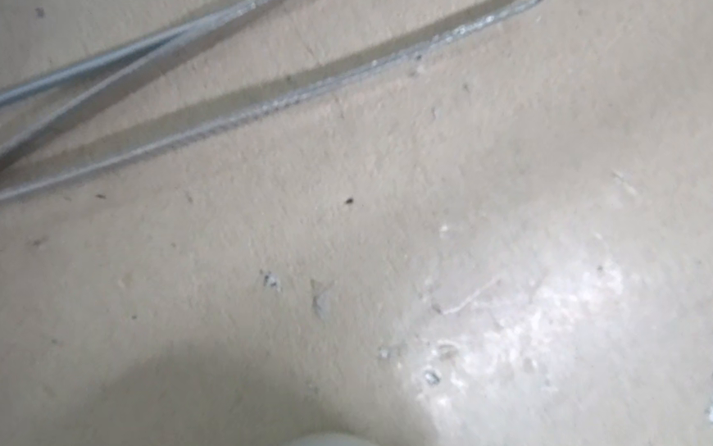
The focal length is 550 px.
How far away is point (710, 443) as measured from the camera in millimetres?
119

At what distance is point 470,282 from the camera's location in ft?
0.359

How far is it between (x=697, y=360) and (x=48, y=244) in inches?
5.14

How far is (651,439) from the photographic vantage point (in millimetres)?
117

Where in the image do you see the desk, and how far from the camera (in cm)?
[678, 29], 11.3 cm

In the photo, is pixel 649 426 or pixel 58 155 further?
pixel 649 426

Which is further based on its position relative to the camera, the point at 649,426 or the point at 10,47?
the point at 649,426

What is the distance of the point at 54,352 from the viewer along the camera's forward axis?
0.322 ft

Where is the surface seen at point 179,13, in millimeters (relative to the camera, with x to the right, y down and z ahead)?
(-32, -35, 99)

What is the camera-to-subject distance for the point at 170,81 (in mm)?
99

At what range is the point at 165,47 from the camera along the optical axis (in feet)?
0.324

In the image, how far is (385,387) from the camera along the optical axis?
0.354 ft

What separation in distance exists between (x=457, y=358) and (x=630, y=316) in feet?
0.121

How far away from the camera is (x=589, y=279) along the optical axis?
11.3 cm

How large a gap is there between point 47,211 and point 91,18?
0.033m

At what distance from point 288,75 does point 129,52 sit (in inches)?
1.11

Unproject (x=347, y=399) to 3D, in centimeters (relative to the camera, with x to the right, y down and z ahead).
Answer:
(-0.2, 3.3, 10.7)
